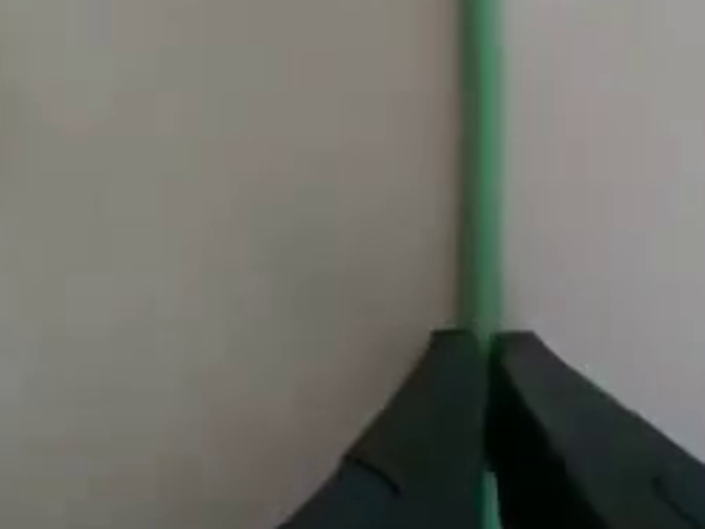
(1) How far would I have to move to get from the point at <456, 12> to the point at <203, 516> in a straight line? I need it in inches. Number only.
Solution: 2.6
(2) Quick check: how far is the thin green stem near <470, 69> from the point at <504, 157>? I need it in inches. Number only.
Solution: 0.4
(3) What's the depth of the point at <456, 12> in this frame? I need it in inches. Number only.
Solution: 4.3
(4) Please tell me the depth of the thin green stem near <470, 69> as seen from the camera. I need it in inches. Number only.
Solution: 4.2
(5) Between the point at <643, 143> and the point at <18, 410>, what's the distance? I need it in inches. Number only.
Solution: 3.1
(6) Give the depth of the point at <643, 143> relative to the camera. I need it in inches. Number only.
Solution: 4.2
